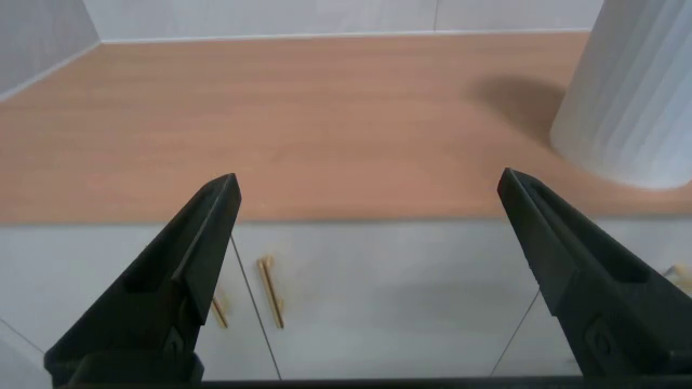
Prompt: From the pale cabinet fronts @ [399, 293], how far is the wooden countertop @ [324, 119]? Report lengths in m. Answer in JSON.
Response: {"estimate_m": 0.268}

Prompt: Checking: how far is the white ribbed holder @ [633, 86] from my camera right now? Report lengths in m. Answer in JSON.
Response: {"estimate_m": 0.330}

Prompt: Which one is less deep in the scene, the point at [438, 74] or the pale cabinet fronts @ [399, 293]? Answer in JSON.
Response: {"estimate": "pale cabinet fronts @ [399, 293]"}

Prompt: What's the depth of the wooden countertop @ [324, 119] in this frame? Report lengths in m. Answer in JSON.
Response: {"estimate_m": 0.504}

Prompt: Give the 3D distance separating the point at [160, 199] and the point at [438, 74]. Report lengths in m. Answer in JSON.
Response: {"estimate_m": 0.502}

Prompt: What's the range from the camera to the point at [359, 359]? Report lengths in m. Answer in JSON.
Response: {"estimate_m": 0.660}

